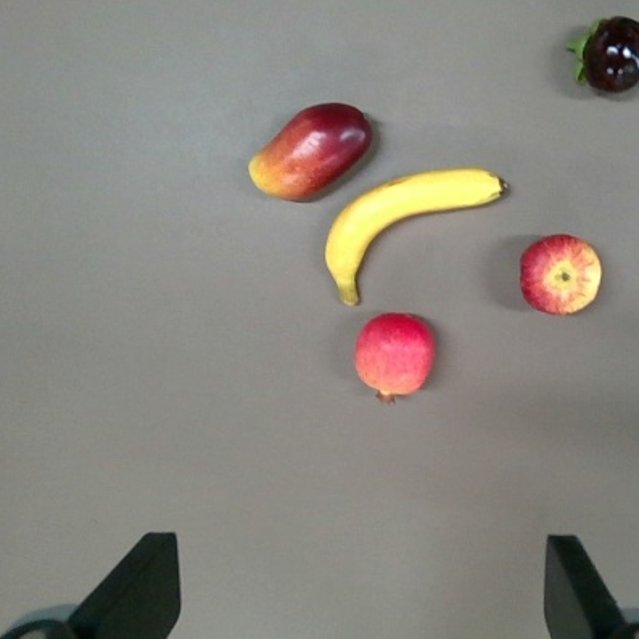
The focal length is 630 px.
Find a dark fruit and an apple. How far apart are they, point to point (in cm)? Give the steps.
Dark fruit: pixel (612, 55), depth ≈ 52.5 cm
Apple: pixel (562, 272), depth ≈ 55.1 cm
Gap in the image plane ≈ 18.6 cm
Depth gap = 55.1 − 52.5 = 2.6 cm
Total distance = √(gap in the image plane² + depth gap²) = √(18.6² + 2.6²) = 18.8 cm
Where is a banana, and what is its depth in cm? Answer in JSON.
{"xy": [436, 189], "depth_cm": 57.7}
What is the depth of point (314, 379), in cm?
65.8
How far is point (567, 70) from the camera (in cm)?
57.8
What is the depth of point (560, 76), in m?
0.58
